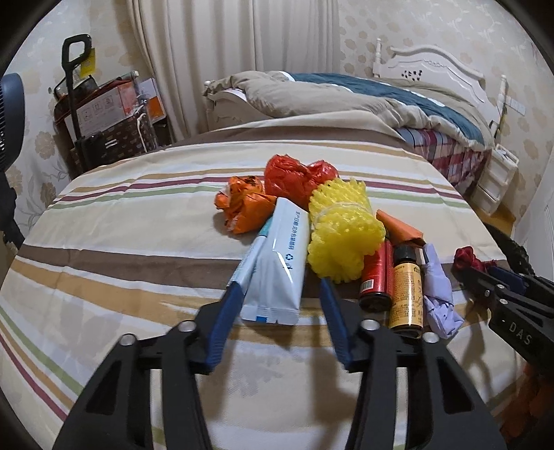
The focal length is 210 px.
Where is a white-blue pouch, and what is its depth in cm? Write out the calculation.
Pixel: (274, 294)
Edges: (257, 257), (304, 270)
Span in the image = √((304 − 257)² + (270 − 257)²) = 49 px
Real span ≈ 2.9 cm
Distance = focal length × real span / span in the image = 210 × 2.9 / 49 = 12.4 cm
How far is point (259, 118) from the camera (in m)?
0.622
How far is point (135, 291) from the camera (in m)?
0.141
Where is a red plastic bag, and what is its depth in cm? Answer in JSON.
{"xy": [291, 180], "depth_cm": 18.5}
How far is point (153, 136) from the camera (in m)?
1.168
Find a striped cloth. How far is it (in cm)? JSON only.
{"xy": [133, 247], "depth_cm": 17.5}
